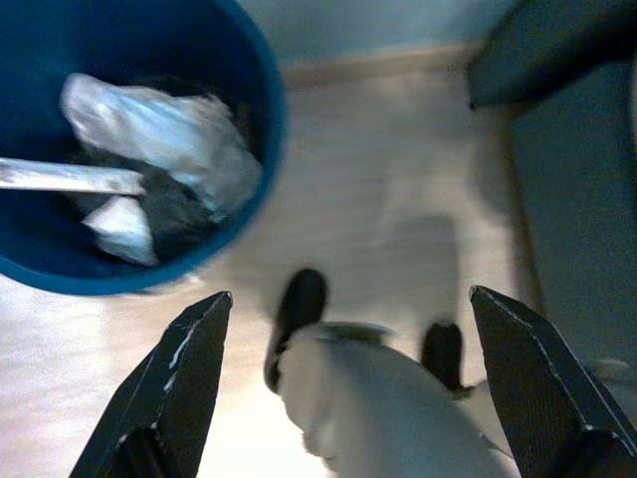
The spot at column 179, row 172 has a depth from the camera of 48 cm.
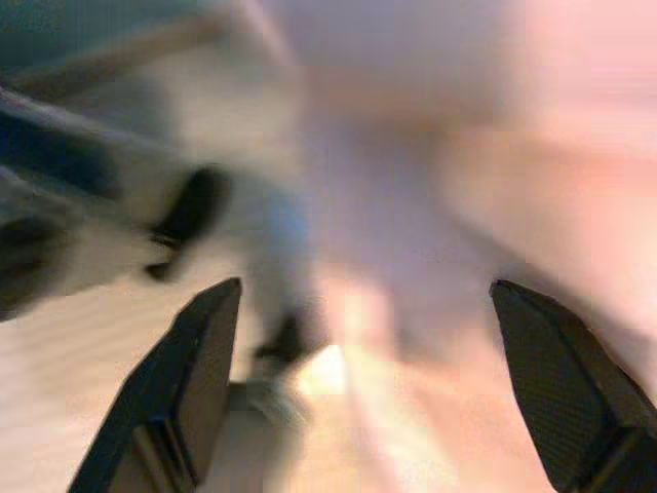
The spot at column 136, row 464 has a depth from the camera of 6 cm.
